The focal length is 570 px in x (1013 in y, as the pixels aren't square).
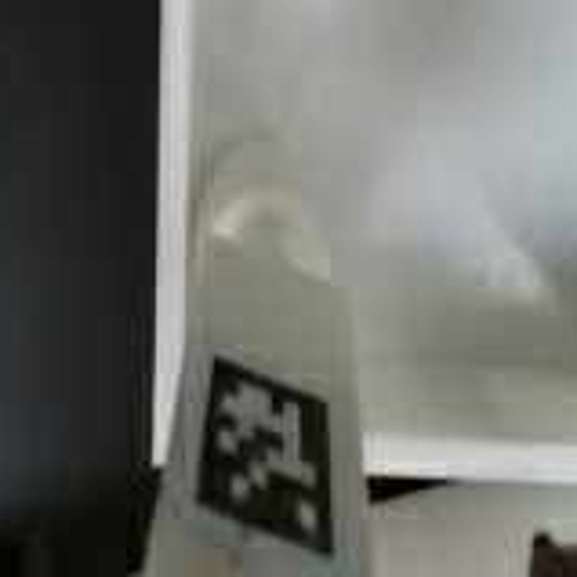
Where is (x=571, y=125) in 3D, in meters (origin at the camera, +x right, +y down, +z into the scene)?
(0.081, -0.026, 0.170)

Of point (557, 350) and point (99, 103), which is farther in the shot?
point (557, 350)

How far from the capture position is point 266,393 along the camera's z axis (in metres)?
0.098

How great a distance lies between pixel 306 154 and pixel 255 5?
0.027 m

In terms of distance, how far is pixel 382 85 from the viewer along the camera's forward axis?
0.521ft

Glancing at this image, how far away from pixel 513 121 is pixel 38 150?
13.2 cm

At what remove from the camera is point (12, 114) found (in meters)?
0.147

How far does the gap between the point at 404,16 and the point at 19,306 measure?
0.116 metres

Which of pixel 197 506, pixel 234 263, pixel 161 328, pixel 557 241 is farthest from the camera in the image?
pixel 557 241

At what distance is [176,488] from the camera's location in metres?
0.082

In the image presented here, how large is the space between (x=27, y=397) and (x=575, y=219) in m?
0.165

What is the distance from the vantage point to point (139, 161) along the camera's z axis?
154 millimetres

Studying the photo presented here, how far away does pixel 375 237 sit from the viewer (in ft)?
0.552

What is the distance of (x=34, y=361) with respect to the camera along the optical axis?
0.534 feet

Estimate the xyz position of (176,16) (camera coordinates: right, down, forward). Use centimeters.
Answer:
(-2.4, -3.3, 12.2)

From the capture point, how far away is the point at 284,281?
0.116 metres

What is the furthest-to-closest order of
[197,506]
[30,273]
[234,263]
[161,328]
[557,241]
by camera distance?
[557,241]
[30,273]
[161,328]
[234,263]
[197,506]

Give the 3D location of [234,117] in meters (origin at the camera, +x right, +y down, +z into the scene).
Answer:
(-0.015, -0.026, 0.154)

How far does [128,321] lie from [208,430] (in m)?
0.082

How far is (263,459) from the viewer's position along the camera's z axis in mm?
90

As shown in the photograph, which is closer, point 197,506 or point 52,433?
point 197,506
